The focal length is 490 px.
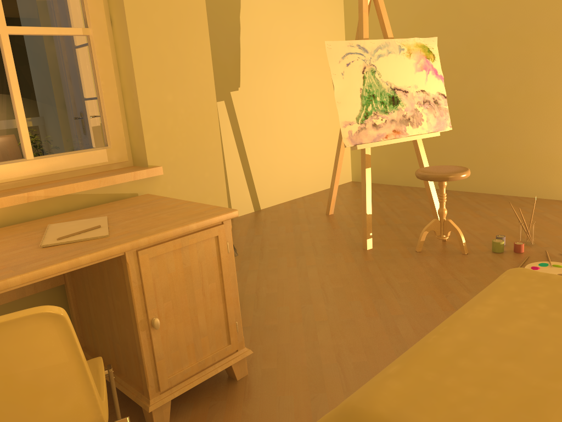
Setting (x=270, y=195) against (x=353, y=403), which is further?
(x=270, y=195)

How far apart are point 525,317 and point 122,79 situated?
200cm

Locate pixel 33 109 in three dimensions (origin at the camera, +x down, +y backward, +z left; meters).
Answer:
(-0.44, -2.12, 1.08)

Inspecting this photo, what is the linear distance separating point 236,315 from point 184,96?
45.8 inches

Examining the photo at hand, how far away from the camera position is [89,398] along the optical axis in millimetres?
1100

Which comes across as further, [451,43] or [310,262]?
[451,43]

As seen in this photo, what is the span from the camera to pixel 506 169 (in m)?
4.57

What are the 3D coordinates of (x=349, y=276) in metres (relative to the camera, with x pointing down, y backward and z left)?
(0.41, -3.01, -0.43)

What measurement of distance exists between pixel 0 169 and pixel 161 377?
1.11 metres

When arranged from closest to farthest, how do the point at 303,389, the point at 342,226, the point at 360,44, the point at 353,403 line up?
the point at 353,403, the point at 303,389, the point at 360,44, the point at 342,226

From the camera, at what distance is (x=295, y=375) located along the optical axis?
79.9 inches

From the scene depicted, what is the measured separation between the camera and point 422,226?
3895mm

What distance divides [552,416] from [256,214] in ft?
12.4

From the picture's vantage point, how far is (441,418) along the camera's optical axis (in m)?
1.08

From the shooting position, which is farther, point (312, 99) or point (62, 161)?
point (312, 99)

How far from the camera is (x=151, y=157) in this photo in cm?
238

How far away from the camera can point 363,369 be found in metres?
2.03

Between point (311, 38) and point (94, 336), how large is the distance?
4000 mm

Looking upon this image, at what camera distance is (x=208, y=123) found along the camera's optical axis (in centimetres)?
260

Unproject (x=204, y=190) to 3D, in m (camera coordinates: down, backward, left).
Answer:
(-0.11, -2.63, 0.41)

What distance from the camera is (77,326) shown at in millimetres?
2118

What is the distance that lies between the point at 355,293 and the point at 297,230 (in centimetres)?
137

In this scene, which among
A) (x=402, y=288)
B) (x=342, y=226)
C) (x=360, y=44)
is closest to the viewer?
(x=402, y=288)
